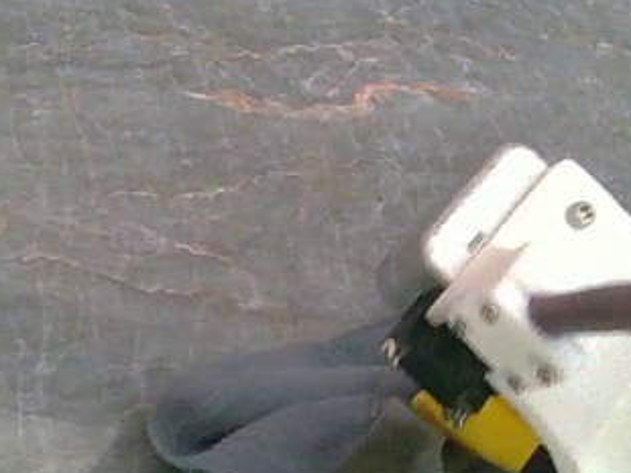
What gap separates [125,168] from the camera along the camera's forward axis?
329 mm

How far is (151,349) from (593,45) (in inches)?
15.22

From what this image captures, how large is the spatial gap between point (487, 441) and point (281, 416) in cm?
8.8

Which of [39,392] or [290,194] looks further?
[290,194]

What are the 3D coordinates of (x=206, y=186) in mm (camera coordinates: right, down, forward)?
(-47, -21, 346)

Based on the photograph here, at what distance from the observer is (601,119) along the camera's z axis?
51.9 centimetres

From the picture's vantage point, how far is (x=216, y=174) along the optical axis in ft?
1.152

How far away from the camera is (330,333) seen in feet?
1.126

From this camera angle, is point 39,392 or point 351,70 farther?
point 351,70

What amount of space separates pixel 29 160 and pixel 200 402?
0.120m

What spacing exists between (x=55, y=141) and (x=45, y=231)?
0.042m

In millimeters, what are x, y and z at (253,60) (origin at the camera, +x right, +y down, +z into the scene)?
(-31, -84, 394)

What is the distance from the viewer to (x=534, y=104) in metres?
0.491

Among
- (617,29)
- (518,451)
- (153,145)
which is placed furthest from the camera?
(617,29)

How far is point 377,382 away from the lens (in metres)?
0.299

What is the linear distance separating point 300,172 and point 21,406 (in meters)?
0.171

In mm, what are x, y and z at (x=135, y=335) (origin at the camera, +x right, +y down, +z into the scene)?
(-68, 37, 297)

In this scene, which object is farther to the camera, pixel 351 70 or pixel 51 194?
pixel 351 70

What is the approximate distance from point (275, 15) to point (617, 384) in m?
0.297

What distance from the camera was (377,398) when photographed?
0.935ft

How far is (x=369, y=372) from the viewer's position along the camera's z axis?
1.004 feet

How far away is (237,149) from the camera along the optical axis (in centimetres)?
36.4

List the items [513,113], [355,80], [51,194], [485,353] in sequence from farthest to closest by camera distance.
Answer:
1. [513,113]
2. [355,80]
3. [51,194]
4. [485,353]
